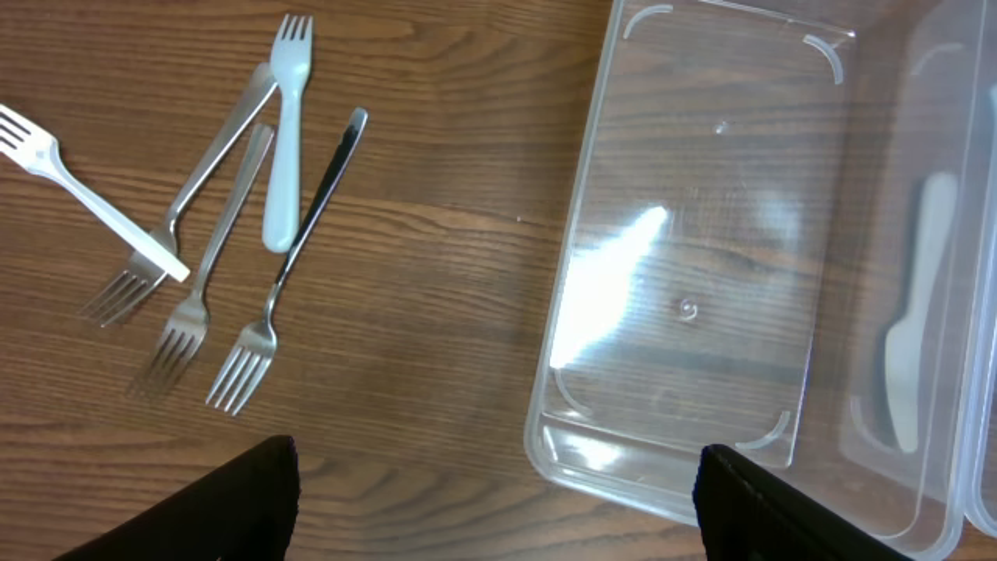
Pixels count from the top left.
Q: If the photo were cut vertically halfway between the white plastic fork at (28, 145) and the metal fork at (251, 357), would the white plastic fork at (28, 145) be on the left or right piece?
(1) left
(2) right
A: 1
Q: In a photo editor, should I drag the metal fork at (251, 357) left or right to bring it horizontally closer to the white plastic fork at (28, 145)?
(1) right
(2) left
A: 2
